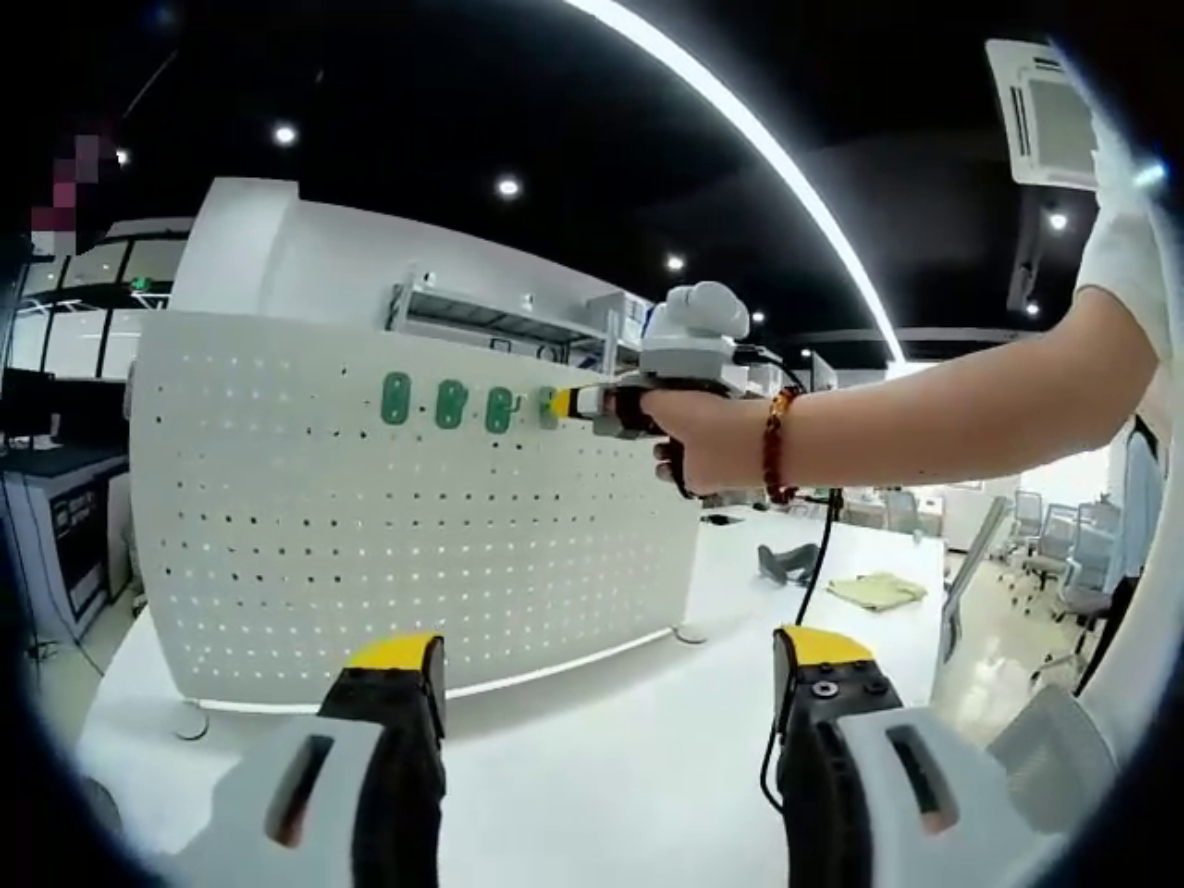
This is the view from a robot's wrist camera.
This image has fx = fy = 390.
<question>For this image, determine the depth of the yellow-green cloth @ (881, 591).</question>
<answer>Roughly 705 millimeters from the viewpoint.</answer>
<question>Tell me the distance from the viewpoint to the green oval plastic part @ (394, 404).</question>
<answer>Estimated at 304 millimeters.</answer>
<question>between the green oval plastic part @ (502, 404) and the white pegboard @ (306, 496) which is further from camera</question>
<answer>It would be the green oval plastic part.</answer>
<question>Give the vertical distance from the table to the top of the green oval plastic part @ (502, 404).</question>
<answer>It reaches 331 millimeters.</answer>
